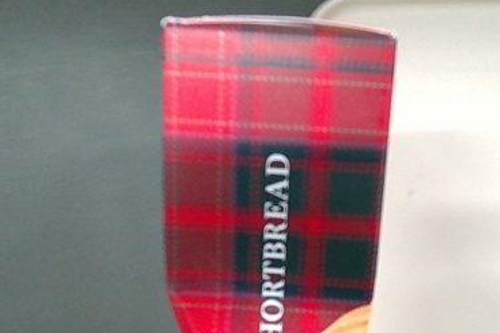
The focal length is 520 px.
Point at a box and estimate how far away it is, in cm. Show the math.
Pixel: (274, 223)
Endpoints: (165, 274), (374, 274)
Apparent size = 374 - 165 = 209 px
Real size: about 3.7 cm
Depth = focal length * real size / apparent size = 520 * 3.7 / 209 = 9.2 cm
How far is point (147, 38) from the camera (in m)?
0.33
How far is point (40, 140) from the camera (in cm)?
33.4
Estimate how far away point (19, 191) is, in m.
0.34
